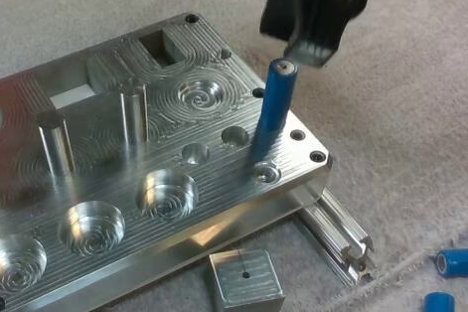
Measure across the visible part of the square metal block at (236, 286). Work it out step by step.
Actual span: about 4.2 cm
Edges: (212, 292), (278, 278)
Span in pixels = sqrt((278 - 212)^2 + (292 - 278)^2) = 67 px
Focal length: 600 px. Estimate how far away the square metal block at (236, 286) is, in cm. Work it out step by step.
Distance from the camera = focal length * actual span / span in pixels = 600 * 4.2 / 67 = 37.6 cm
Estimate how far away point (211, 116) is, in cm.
41.9
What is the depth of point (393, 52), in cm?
53.8
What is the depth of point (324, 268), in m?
0.418
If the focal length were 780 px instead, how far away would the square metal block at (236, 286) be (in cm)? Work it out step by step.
Distance from the camera = focal length * actual span / span in pixels = 780 * 4.2 / 67 = 48.9 cm
